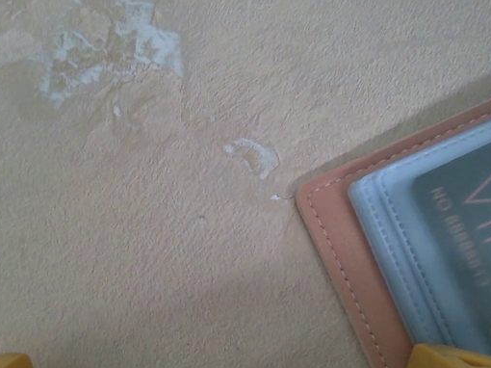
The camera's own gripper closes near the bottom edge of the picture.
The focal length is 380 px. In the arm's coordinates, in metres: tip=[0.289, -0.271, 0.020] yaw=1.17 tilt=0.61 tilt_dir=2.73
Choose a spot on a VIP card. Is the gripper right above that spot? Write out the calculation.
VIP card: pixel (478, 240)
Where the gripper would land: (216, 361)
Gap right in the picture ≈ 0.063 m
Gap up in the picture ≈ 0.030 m
Picture right, in the arm's axes = (cos(yaw), sin(yaw)) = (cos(1.17), sin(1.17)) = (0.390, 0.921)
Picture up, in the arm's axes = (-sin(yaw), cos(yaw)) = (-0.921, 0.390)
Move = gap right × picture right + gap up × picture up = 0.063 × (0.390, 0.921) + 0.030 × (-0.921, 0.390) = (-0.003, 0.070) m
New position = tip + move = (0.289, -0.271) + (-0.003, 0.070) = (0.286, -0.201) m
Length of the move = √((-0.003)² + 0.070²) = 0.070 m
Lined up (within 0.02 m)? 0.070 ≥ 0.02, so no
